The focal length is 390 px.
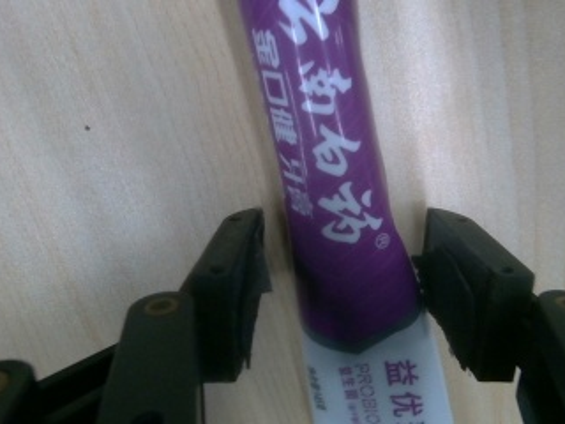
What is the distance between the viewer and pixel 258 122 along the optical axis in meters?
0.11

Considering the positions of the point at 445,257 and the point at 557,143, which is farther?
the point at 557,143

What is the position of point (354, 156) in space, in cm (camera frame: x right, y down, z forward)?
(1.4, -1.1, 7.3)

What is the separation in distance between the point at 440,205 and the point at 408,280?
3.8 centimetres

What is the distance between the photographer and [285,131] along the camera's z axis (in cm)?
7.5

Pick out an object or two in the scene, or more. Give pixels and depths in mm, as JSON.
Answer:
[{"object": "tube", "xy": [331, 177], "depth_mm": 77}]

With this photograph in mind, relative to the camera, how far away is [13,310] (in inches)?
4.92

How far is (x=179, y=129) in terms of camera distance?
0.11m

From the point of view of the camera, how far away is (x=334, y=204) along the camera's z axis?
8.3cm

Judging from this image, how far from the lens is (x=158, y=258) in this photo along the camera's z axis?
0.12 metres

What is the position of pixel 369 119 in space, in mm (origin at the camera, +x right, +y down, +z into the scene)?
(17, -18, 75)

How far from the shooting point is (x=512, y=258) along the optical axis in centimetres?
6.8

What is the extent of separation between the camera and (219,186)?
112 millimetres

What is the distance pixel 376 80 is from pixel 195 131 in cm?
5.2

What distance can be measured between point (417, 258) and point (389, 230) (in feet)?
0.07

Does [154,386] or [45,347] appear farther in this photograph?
[45,347]

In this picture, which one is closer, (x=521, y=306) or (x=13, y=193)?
(x=521, y=306)

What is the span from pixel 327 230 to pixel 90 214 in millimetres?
71
